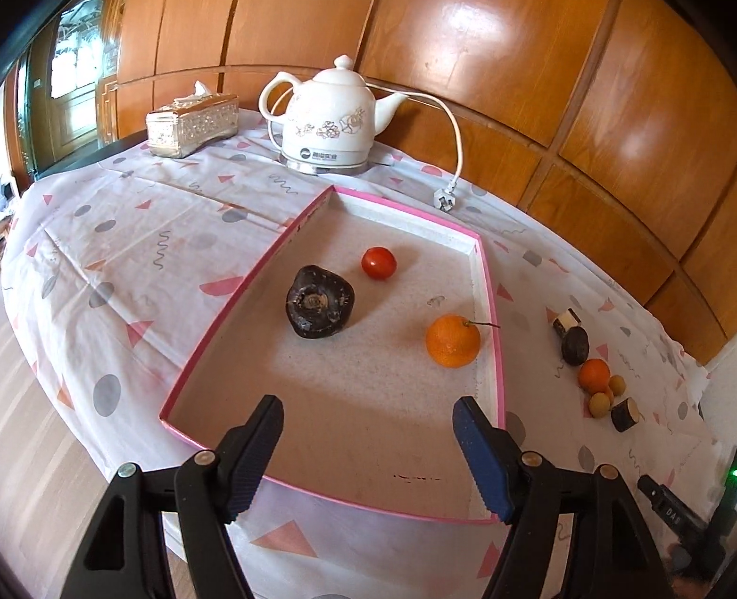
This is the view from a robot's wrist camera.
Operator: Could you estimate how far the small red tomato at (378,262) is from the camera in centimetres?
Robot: Close to 24.4 cm.
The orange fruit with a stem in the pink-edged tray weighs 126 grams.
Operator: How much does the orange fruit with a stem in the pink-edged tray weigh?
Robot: It weighs 126 grams.
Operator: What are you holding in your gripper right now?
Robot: Nothing, it's empty
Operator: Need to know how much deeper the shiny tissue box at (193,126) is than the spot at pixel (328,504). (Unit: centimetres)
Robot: Estimated 25.6 cm.
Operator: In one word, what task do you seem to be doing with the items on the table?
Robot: Sorting
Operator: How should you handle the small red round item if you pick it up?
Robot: Grip it gently, since squeezing too hard could crush it.
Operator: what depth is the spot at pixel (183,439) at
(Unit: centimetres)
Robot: Roughly 10.9 cm from the viewpoint.
